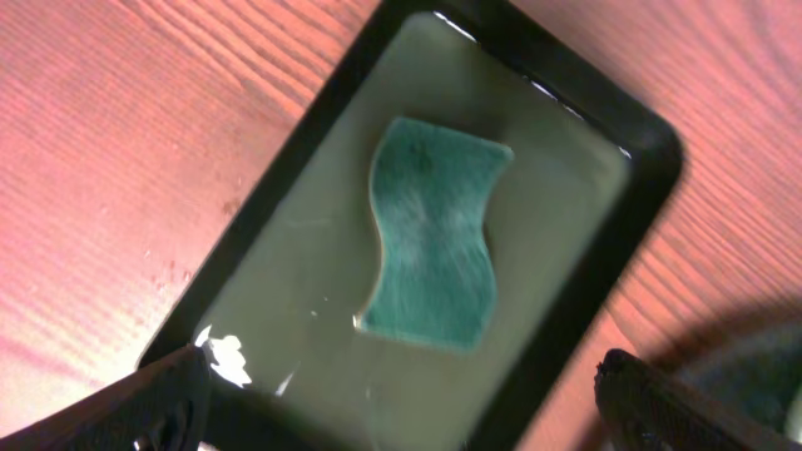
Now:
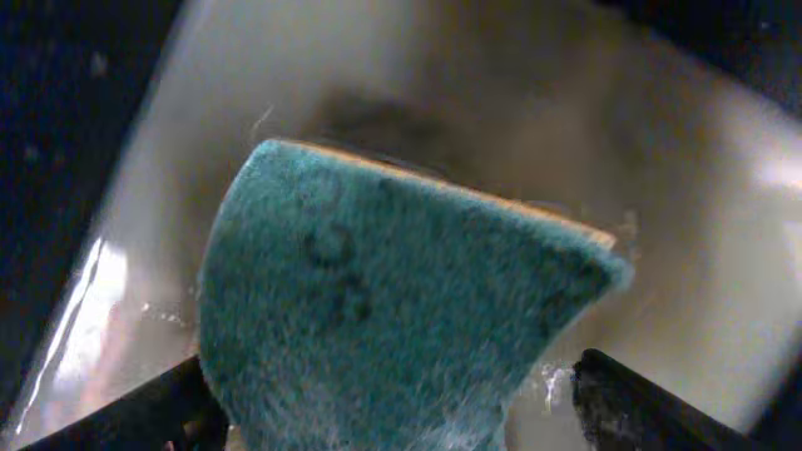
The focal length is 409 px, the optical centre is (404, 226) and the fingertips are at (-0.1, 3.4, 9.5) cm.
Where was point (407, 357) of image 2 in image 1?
[442, 183]
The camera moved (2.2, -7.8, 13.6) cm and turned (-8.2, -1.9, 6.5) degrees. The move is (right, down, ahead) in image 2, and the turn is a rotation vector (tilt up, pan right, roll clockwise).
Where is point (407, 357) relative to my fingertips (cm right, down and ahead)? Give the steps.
Match in image 1: (442, 183)
Lens distortion: small
With the camera's turn undone = (442, 183) rotated by (8.2, 1.9, -6.5) degrees = (448, 117)
Parallax in y = 117 - 357 = -240 px
Pixels from centre = 117 - 226 = -109 px
Depth = (focal length * move down - pixels from centre * move ahead) / parallax = (409 * (-7.8) - (-109) * 13.6) / (-240) = (-3190.2 - (-1482.4)) / (-240) = -1707.8 / (-240) = 7.1 cm
Right of the camera = (x - centre x) * depth / focal length = (407 - 404) * 7.1 / 409 = 0.1 cm
Down from the camera = (y - centre y) * depth / focal length = (357 - 226) * 7.1 / 409 = 2.3 cm
Offset = (right, down, depth) - fingertips = (0.1, 2.3, 7.1) - (-0.1, 3.4, 9.5) = (0.2, -1.1, -2.4) cm
If I closed now, would that point be between the fingertips? no
